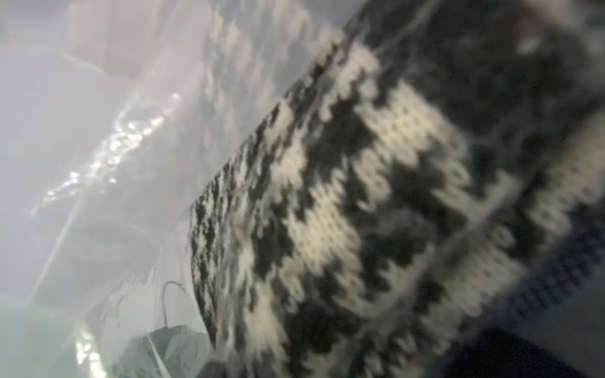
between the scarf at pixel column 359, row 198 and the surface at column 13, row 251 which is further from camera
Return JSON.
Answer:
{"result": "surface at column 13, row 251"}
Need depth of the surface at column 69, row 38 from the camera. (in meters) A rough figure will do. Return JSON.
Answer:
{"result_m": 0.48}
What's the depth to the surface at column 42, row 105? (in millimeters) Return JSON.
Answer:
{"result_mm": 499}
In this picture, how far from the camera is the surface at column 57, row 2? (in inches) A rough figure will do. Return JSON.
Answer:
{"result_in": 18}
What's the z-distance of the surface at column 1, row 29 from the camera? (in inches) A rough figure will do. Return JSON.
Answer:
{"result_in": 17}
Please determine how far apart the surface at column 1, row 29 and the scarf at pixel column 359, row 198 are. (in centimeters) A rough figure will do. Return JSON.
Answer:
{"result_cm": 59}
